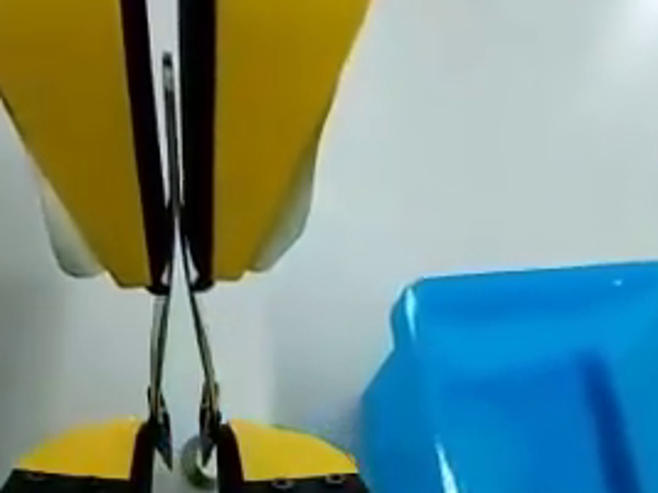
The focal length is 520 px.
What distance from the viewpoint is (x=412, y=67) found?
300 mm

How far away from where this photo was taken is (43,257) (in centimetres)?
16.8

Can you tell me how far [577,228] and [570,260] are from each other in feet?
0.08

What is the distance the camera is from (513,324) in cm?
15.2

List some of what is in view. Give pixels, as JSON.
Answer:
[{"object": "tweezers", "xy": [205, 383]}]

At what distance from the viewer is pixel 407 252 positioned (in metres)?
0.21

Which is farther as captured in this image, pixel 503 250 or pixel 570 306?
pixel 503 250

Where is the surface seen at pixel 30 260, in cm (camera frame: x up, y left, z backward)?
(-0.7, 10.6, -16.6)

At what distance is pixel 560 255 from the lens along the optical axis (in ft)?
0.74

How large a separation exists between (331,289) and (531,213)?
0.373ft

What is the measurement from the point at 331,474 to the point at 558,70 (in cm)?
35.5

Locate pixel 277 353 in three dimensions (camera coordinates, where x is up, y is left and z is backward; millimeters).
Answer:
(-35, 16, -168)

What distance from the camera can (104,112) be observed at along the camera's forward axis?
0.05 metres

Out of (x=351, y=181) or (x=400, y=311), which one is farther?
(x=351, y=181)

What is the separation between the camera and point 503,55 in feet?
1.12

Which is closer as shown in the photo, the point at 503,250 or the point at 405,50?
the point at 503,250

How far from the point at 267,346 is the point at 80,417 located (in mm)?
64

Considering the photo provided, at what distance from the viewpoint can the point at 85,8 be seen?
4.2 centimetres
